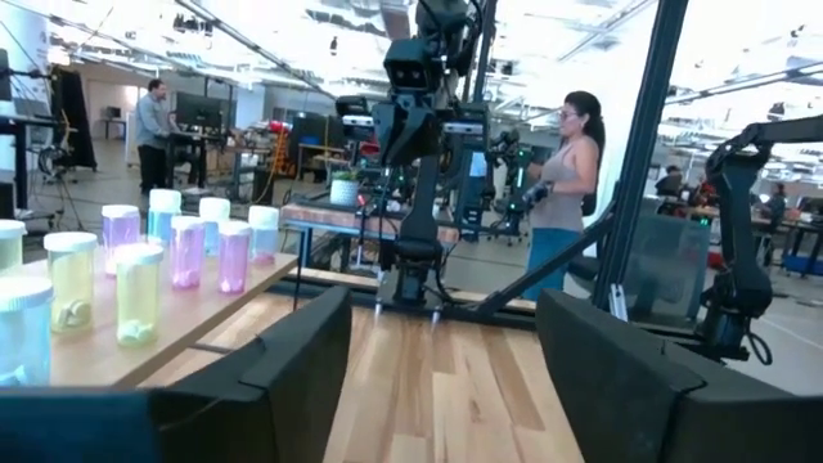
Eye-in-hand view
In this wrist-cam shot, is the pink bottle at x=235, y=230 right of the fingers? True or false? false
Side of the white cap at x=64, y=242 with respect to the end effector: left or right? left
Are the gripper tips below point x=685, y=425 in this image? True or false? false
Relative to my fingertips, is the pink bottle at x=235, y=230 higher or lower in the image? higher
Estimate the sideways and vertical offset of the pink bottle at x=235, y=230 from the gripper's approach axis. 165 mm to the left; 64 mm down
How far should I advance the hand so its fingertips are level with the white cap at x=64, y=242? around 142 mm
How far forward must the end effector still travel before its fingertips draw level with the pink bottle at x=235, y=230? around 241 mm
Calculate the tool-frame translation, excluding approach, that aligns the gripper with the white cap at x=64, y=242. 228 mm to the left; 36 mm down
